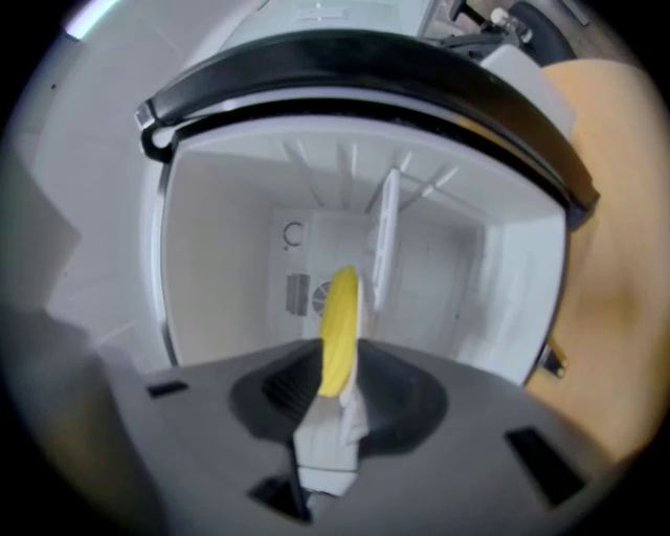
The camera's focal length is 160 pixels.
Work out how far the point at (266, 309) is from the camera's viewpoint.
Roughly 299 millimeters
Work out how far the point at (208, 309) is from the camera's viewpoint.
Roughly 148 millimeters
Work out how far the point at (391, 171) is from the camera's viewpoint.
Roughly 117 millimeters
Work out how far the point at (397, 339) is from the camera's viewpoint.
Roughly 304 millimeters
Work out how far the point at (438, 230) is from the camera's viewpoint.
Roughly 269 millimeters
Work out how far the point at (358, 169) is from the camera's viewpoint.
Roughly 122 millimeters
